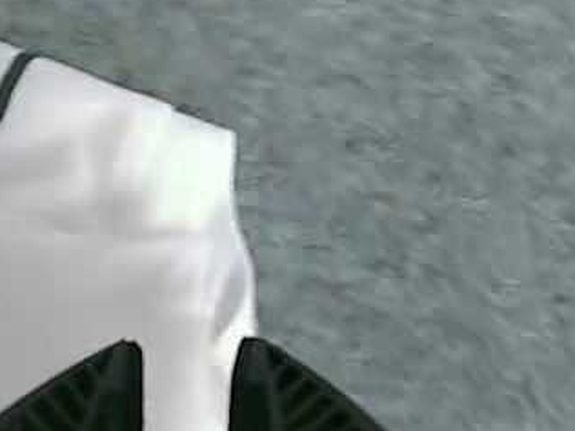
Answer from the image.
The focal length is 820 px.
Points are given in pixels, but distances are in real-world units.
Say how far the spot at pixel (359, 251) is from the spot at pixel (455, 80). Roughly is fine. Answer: 60 mm
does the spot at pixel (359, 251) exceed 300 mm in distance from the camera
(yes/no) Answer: No
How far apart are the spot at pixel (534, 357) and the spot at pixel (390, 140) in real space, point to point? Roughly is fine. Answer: 68 mm
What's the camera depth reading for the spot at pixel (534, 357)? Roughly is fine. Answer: 212 mm
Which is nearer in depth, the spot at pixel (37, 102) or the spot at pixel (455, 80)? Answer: The spot at pixel (37, 102)
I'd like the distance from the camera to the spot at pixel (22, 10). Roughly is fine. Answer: 225 mm
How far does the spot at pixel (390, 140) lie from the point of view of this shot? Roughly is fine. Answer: 228 mm
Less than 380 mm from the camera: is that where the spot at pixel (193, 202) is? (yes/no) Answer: Yes
